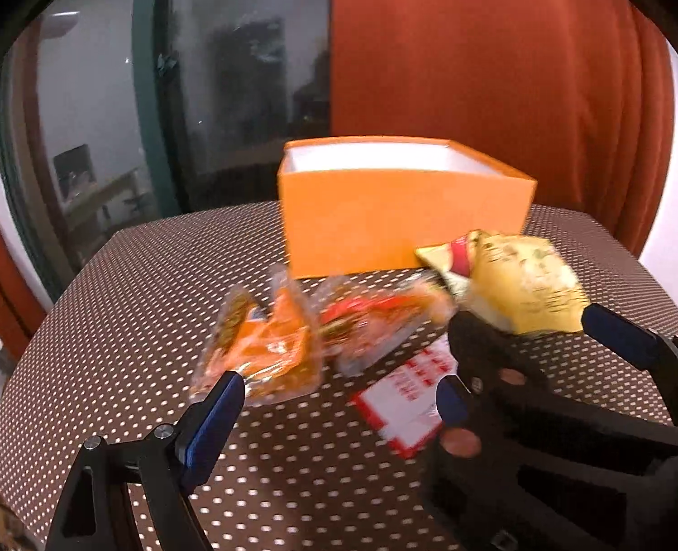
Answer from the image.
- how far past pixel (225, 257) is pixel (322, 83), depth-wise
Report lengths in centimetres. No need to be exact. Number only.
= 19
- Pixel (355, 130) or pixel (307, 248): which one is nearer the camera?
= pixel (307, 248)
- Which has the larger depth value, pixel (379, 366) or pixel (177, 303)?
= pixel (177, 303)
